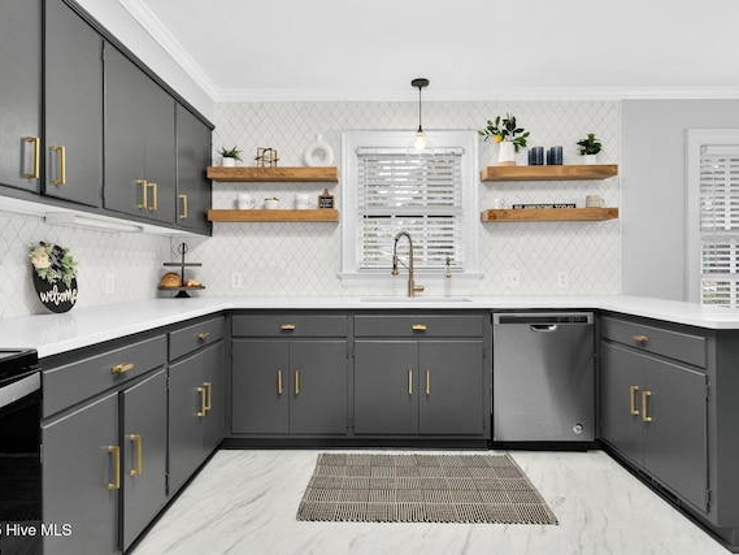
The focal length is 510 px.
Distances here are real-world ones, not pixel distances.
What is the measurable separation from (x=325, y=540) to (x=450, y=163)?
274cm

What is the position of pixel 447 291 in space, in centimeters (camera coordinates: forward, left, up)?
(388, -59, -11)

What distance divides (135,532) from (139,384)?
1.94 ft

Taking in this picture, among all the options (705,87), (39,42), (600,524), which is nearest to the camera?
(39,42)

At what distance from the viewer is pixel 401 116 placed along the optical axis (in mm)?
3891

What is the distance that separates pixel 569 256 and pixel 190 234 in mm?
2806

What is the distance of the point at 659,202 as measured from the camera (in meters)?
3.84

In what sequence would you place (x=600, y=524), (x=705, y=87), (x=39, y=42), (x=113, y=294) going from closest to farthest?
1. (x=39, y=42)
2. (x=600, y=524)
3. (x=113, y=294)
4. (x=705, y=87)

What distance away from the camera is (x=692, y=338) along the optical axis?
226 centimetres

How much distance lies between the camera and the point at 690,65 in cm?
341

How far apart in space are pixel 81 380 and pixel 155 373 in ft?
1.97

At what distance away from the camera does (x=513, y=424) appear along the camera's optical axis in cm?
323

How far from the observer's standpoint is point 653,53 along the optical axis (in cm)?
323

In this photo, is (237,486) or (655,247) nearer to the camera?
(237,486)

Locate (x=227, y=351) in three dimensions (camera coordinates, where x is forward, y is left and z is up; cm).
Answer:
(325, 90, -47)

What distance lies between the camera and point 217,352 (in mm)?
3106

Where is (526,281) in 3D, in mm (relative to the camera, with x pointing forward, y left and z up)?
(3883, -1187, -29)

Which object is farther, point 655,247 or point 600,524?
point 655,247

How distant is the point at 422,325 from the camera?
324 cm

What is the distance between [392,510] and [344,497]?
0.88ft

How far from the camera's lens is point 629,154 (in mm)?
3856

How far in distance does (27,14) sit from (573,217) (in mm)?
3311
